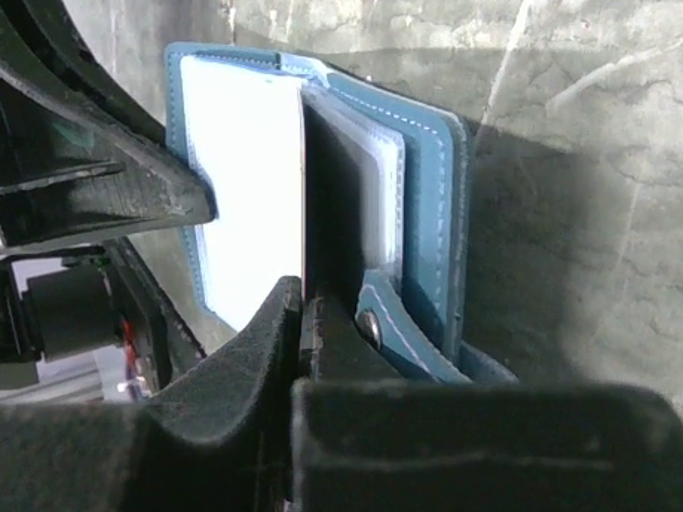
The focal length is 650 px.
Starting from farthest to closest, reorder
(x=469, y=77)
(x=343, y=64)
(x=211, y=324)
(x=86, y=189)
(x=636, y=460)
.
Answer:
(x=211, y=324) > (x=86, y=189) > (x=343, y=64) > (x=469, y=77) > (x=636, y=460)

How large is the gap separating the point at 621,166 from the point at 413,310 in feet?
0.179

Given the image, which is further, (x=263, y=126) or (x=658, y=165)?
(x=263, y=126)

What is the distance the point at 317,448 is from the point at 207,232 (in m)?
0.199

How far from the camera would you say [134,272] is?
44.6 centimetres

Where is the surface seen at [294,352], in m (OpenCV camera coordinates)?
(-0.008, 0.017, 0.114)

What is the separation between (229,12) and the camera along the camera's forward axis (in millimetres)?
209

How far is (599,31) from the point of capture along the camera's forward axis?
0.305 ft

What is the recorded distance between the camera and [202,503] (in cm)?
5.2

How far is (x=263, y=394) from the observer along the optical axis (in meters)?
0.087

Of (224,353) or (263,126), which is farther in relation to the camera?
(263,126)

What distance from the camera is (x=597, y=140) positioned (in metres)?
0.098

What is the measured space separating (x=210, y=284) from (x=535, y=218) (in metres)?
0.150

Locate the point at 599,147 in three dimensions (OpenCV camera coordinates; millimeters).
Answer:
(39, -17, 98)

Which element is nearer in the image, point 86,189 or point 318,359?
point 318,359

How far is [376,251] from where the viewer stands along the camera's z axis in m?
0.143

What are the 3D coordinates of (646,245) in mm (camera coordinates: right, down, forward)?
(45, -2, 95)

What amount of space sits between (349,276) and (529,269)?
0.169ft

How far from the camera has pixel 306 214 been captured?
0.563ft

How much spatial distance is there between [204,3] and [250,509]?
207 millimetres

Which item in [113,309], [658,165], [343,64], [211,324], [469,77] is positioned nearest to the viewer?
[658,165]

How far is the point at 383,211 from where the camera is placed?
0.137 metres
